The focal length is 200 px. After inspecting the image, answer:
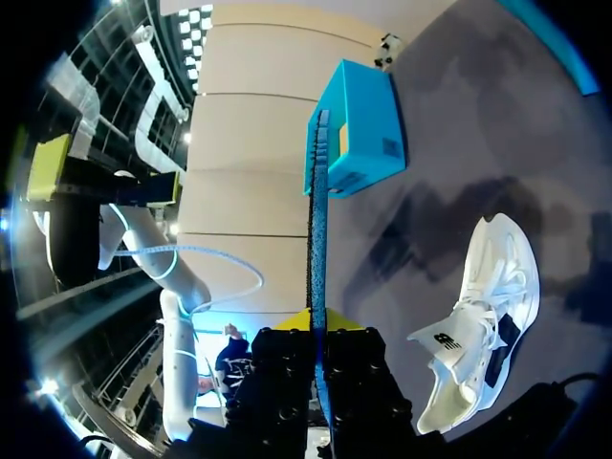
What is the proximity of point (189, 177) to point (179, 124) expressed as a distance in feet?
14.534

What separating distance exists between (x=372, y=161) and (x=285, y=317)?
200.0 centimetres

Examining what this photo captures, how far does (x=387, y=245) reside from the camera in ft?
1.507

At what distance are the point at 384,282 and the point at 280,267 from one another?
1564mm

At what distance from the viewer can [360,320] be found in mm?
557

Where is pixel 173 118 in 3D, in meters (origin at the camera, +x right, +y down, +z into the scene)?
(-4.100, -3.289, 3.808)

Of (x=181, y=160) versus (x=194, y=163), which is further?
(x=181, y=160)

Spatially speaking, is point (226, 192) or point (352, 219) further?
point (226, 192)

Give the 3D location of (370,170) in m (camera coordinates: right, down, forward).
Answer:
(0.115, -0.145, 0.428)

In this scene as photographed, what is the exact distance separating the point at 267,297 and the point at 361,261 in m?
1.593

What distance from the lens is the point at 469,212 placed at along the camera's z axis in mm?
243

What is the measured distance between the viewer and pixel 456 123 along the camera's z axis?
24.4 centimetres

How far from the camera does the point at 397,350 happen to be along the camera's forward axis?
381mm

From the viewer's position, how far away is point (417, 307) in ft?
1.129

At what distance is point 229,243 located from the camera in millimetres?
1766

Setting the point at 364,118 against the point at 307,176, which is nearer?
the point at 364,118

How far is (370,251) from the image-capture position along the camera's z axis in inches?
20.86

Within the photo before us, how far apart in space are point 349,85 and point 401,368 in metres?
0.649

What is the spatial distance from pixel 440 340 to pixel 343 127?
76.6 centimetres

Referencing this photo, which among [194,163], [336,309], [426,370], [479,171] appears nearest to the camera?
[479,171]

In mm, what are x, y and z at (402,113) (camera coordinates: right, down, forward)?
(194, -287, 382)

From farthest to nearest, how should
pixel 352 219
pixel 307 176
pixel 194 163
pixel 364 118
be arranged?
pixel 194 163 > pixel 307 176 > pixel 352 219 > pixel 364 118

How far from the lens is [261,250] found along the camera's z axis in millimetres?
1854
